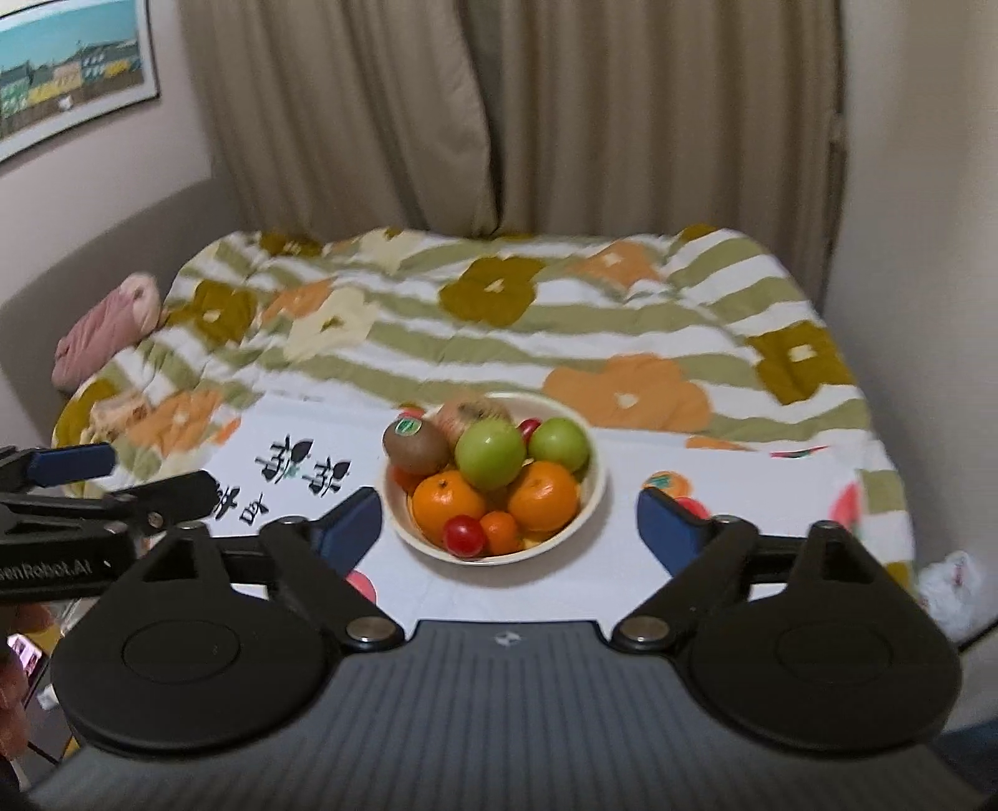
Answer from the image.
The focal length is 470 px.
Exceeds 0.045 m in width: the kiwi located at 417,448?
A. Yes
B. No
A
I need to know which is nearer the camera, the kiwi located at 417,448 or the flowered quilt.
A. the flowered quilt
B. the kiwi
B
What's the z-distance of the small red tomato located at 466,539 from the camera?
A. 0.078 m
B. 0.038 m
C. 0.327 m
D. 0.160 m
C
